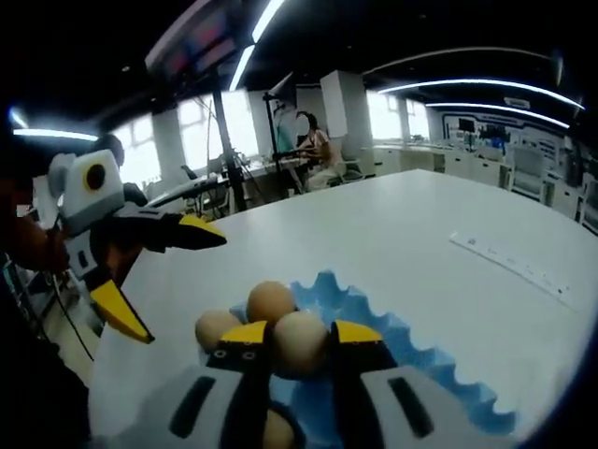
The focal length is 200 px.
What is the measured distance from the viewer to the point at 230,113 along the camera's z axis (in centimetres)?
359.4

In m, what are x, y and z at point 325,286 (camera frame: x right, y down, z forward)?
(0.024, 0.055, 0.190)

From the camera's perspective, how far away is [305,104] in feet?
13.710

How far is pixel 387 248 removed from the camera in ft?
0.894

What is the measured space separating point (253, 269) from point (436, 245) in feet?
0.922

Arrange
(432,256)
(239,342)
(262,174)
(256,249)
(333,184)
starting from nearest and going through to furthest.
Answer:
1. (239,342)
2. (432,256)
3. (256,249)
4. (262,174)
5. (333,184)

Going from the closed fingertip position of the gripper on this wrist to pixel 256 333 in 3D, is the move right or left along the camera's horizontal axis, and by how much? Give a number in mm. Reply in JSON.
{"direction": "left", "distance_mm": 34}

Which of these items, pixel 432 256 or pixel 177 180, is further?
pixel 177 180

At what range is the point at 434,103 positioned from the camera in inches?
172.71

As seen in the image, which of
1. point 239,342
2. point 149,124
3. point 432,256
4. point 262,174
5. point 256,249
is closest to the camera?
point 239,342

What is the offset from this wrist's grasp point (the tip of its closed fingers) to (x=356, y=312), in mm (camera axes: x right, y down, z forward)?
(34, 13, 23)

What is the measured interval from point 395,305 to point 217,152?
4319 millimetres

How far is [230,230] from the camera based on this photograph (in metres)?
0.433

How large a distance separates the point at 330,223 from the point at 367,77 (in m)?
5.271

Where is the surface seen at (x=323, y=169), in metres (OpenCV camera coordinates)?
(0.247, -0.693, 2.125)

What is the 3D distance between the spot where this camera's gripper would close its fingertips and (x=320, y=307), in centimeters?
4.1

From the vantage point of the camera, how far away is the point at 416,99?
4.571 metres

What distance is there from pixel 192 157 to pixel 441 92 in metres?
7.079

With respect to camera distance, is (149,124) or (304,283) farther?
(149,124)

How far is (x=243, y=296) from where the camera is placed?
0.225m

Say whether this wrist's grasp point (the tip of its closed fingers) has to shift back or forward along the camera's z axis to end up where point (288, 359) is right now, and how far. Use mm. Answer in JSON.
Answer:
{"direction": "back", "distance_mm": 38}

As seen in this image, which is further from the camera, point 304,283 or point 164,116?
point 164,116

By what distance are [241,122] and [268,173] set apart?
280.7cm

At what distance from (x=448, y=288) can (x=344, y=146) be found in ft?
7.111

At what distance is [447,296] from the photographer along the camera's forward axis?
16.3cm

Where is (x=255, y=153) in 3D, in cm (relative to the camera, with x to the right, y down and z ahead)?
(-105.8, -177.5, 416.1)

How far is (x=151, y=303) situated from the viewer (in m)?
0.216
